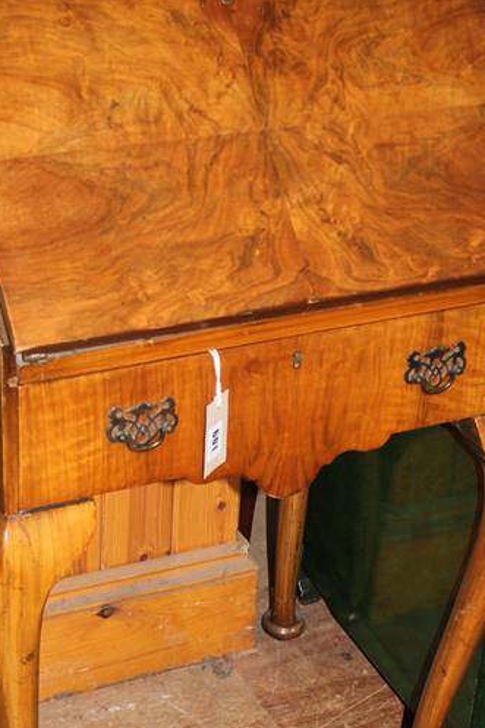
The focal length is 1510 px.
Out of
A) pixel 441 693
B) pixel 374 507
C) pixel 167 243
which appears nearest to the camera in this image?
pixel 167 243

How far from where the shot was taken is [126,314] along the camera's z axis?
1.57m

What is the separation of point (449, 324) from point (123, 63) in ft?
1.57

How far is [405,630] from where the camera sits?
2462mm

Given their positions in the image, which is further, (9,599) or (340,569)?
(340,569)

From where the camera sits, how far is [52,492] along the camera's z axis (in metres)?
1.62

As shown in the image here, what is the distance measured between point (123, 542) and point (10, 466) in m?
0.89

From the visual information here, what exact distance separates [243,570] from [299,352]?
91 cm

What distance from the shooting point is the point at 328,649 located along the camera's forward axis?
2.63 meters

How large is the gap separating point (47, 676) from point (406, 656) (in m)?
0.59

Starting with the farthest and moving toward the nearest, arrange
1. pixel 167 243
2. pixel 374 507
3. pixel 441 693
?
pixel 374 507, pixel 441 693, pixel 167 243

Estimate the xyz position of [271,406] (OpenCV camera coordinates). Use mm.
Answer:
(33, 48, 1711)

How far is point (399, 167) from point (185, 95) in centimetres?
27

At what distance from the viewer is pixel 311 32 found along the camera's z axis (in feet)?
5.74

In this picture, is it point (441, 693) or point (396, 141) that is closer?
point (396, 141)

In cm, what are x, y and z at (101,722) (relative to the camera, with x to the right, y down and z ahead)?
(-23, 58, 241)

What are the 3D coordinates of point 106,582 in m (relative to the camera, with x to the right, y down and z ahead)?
(-0.22, 0.36, 2.45)

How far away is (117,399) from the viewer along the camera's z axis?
1.61 m

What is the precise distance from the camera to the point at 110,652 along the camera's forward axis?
2.48m

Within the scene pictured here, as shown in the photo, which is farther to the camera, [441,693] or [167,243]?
[441,693]

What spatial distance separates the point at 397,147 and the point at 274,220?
191 millimetres

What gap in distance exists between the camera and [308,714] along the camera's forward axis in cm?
246

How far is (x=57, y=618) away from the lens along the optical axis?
2397mm
